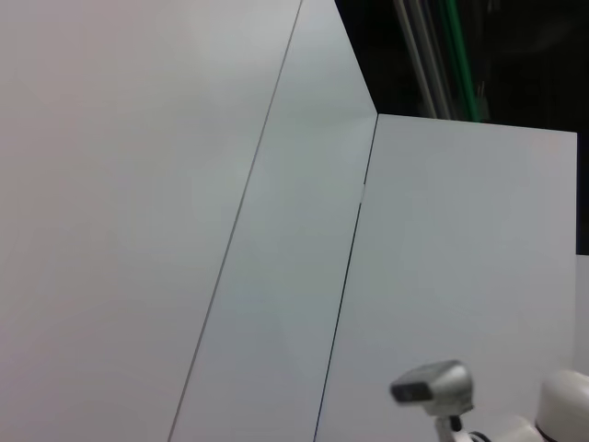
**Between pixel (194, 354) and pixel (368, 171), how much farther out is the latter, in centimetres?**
53.4 centimeters.

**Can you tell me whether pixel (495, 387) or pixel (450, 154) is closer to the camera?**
Pixel (495, 387).

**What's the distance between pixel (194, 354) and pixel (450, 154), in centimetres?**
72.6 centimeters.

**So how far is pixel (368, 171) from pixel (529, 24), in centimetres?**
222.6 centimeters.

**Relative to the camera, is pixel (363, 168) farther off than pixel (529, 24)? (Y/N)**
N.

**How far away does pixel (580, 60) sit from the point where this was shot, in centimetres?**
296.9 centimeters.

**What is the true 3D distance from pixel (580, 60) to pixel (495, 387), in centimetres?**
264.5 centimeters.

